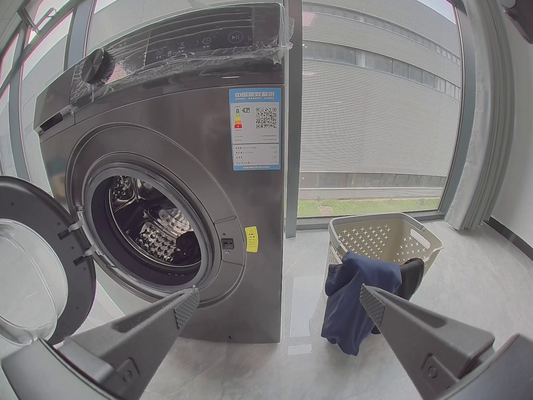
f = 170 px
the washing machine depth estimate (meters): 0.202
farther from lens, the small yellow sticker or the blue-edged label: small yellow sticker
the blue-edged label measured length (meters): 0.109
